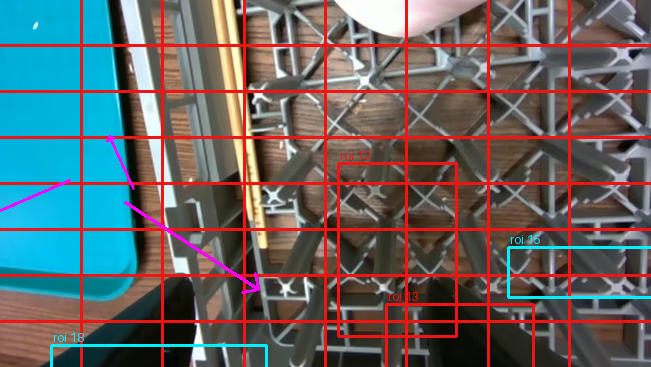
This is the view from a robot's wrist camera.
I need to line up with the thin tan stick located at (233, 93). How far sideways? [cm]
left 5.1
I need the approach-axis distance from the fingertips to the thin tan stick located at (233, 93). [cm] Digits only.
18.5
